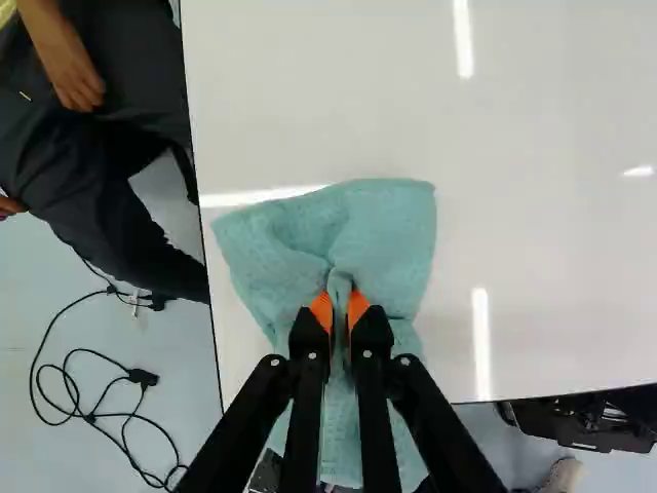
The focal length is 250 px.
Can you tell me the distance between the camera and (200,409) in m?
1.069

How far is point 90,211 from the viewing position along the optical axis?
445mm

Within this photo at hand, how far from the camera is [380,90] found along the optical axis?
0.633 feet

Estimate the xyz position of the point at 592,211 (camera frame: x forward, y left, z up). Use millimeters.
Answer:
(190, -202, 36)

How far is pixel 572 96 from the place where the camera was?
0.611ft

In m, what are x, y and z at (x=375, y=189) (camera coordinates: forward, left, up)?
(0.176, -0.026, 0.048)

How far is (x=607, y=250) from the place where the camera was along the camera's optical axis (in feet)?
0.624

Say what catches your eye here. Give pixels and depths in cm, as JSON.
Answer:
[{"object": "green towel", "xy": [386, 225], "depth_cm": 17.6}, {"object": "white table", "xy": [535, 206], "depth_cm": 19.2}]

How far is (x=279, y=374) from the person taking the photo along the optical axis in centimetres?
11.9

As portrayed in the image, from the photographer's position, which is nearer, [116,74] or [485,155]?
[485,155]

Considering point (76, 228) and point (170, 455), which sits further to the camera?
point (170, 455)

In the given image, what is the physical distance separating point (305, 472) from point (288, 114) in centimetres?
22.2

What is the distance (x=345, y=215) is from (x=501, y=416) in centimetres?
122.2

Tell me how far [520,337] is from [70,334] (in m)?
1.677

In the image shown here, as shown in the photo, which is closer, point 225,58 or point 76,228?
point 225,58

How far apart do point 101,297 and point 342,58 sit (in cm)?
141.7

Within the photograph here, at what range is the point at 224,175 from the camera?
20.0 centimetres

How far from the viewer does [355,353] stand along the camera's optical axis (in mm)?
131
